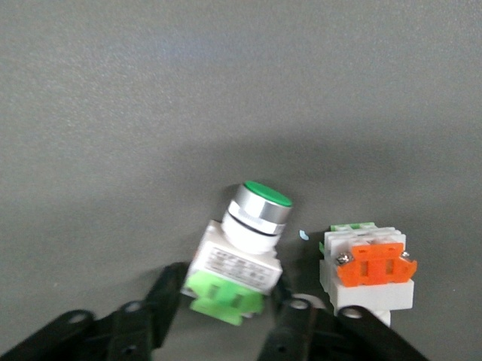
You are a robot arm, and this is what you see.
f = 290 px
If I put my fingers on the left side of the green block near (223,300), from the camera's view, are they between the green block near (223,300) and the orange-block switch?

no

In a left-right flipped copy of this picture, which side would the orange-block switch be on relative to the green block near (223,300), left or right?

left

